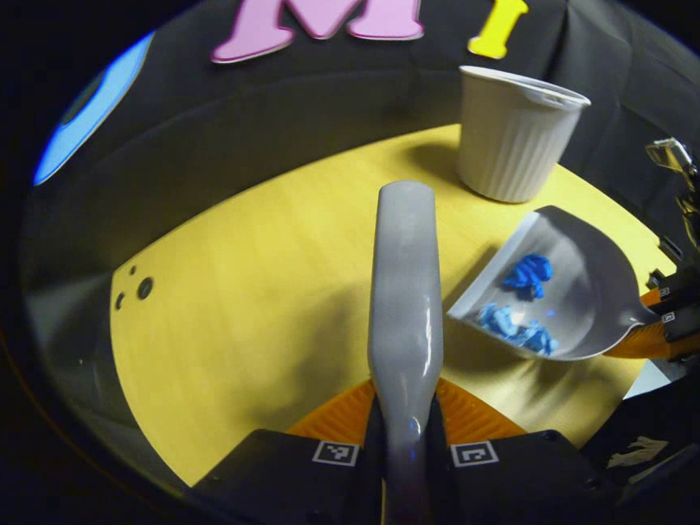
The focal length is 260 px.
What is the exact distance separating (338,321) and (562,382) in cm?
27.0

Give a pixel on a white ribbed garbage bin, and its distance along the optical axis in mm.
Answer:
[514, 132], 251 mm

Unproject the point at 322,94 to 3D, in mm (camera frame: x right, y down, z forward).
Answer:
(-70, -341, 376)

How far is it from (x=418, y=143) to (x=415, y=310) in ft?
1.79

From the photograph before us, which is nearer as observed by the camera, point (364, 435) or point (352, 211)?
point (364, 435)

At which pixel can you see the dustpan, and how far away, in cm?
(577, 289), 22.0 cm

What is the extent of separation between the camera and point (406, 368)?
104mm

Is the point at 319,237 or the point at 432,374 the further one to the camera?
the point at 319,237

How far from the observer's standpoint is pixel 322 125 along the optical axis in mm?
440

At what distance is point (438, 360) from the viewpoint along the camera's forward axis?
4.22 inches

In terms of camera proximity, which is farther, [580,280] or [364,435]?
[580,280]

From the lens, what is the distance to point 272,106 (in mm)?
352

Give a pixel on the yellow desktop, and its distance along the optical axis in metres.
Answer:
(247,306), 0.314 metres

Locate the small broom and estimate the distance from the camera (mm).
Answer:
[405,289], 122 mm

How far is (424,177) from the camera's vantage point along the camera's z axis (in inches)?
17.10

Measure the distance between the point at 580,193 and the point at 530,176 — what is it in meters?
0.20

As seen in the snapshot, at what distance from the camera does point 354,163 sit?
49.3 cm

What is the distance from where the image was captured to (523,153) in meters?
0.27

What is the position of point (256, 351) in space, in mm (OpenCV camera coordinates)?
(-114, 114, 272)

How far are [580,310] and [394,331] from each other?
0.871ft

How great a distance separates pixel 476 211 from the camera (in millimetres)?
363

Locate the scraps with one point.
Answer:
(527, 275)
